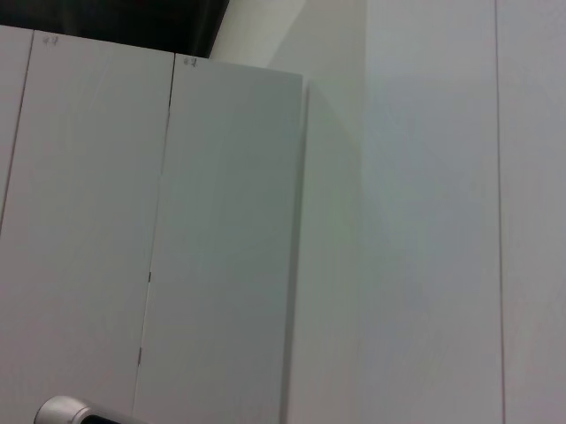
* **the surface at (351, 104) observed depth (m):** 1.1
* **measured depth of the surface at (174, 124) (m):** 1.4
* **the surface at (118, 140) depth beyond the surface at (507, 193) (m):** 0.7
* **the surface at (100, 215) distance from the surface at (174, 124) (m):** 0.3
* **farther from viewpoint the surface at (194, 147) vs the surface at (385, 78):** surface at (194, 147)
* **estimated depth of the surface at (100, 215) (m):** 1.3
